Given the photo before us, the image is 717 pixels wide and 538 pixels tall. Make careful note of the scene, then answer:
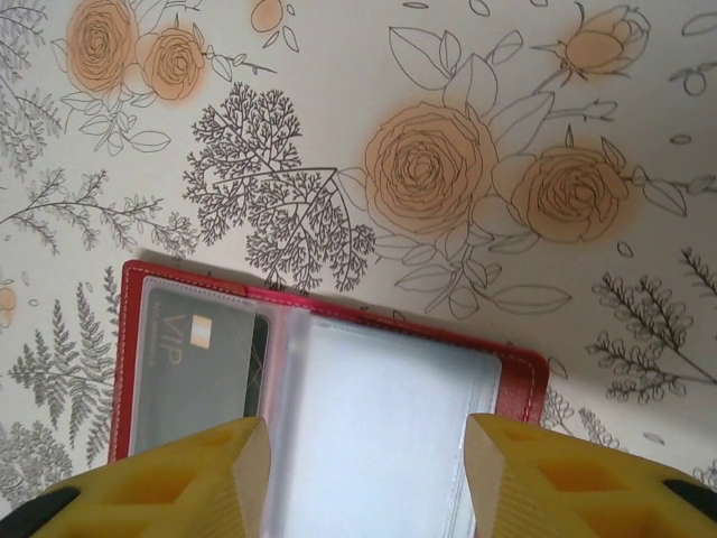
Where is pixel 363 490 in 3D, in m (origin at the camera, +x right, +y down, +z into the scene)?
(0.001, 0.075, 0.147)

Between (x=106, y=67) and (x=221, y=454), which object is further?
(x=106, y=67)

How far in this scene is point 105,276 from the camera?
0.607 ft

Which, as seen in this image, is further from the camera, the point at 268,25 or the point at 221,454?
the point at 268,25

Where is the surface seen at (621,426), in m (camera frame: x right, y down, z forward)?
(0.071, 0.043, 0.118)

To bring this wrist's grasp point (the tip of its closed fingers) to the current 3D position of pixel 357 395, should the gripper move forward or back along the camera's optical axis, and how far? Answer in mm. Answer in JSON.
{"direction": "forward", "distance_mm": 51}

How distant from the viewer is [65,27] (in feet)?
0.60

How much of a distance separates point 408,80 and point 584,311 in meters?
0.08

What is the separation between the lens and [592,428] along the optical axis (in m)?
0.12

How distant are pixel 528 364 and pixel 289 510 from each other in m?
0.10

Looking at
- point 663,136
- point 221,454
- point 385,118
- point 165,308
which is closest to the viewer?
point 221,454

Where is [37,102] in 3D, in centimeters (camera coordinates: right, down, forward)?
(-14.5, -7.4, 19.3)

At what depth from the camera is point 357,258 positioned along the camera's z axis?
14.2cm

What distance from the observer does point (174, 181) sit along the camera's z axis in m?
0.17

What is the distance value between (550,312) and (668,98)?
6.2cm

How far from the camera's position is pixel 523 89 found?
0.397ft

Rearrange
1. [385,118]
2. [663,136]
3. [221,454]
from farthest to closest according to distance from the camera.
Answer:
[385,118] > [663,136] > [221,454]

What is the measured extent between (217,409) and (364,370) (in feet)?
0.19

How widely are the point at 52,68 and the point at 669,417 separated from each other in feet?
0.85

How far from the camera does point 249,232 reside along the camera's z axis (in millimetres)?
157

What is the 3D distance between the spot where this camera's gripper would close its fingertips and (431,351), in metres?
0.05

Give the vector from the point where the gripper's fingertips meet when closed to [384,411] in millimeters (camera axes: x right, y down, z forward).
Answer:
(6, 11, 49)

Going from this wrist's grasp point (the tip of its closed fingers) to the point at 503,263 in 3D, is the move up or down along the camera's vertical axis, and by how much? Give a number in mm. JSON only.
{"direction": "up", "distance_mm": 37}

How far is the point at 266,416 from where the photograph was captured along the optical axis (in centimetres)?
15.4

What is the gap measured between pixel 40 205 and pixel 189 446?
0.584 feet

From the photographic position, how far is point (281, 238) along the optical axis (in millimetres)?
152
